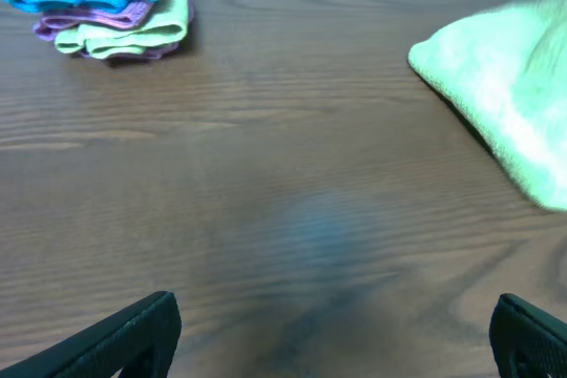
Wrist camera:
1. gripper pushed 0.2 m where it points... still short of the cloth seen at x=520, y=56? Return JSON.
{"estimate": true}
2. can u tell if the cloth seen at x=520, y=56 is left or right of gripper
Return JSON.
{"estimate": "right"}
